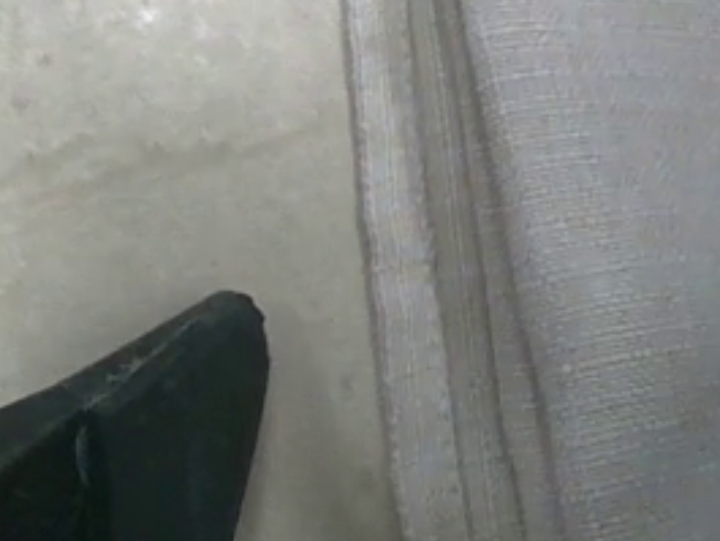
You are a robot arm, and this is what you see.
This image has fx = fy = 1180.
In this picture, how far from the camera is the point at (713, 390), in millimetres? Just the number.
160
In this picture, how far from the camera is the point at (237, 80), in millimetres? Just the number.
165
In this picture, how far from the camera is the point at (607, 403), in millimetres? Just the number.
157
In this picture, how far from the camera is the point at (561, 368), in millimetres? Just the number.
158
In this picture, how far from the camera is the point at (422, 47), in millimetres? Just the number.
168
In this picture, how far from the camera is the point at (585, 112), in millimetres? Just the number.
162
